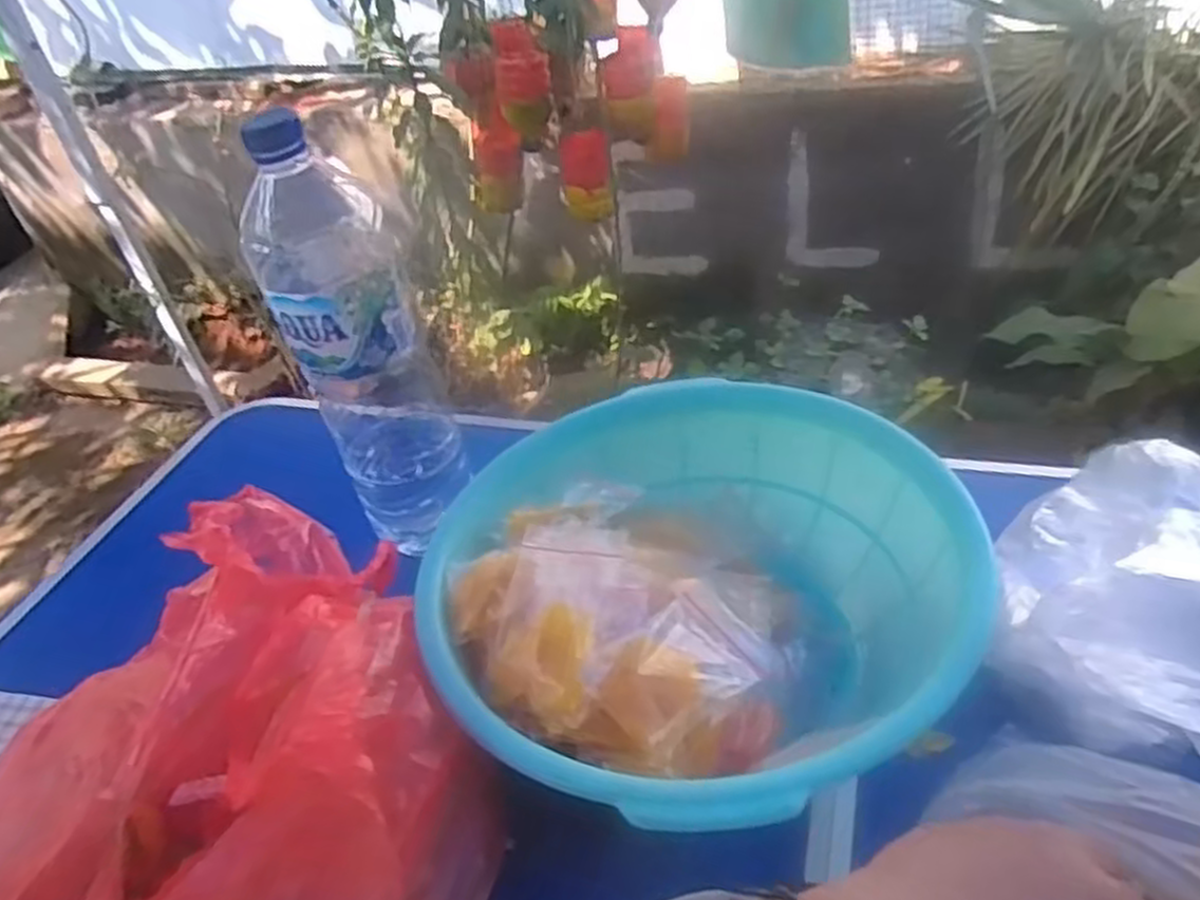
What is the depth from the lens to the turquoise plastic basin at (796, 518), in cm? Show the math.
Edges: (414, 606), (999, 606)
Actual size across the view ≈ 34.2 cm
Apparent size = 999 - 414 = 585 px
Focal length ≈ 840 px
Distance = focal length × actual size / apparent size = 840 × 34.2 / 585 = 49.1 cm
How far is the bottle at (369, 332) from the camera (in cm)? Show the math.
Edges: (254, 113), (439, 520)
Actual size across the view ≈ 29.0 cm
Apparent size = √((439 - 254)² + (520 - 113)²) = 447 px
Distance = focal length × actual size / apparent size = 840 × 29.0 / 447 = 54.5 cm
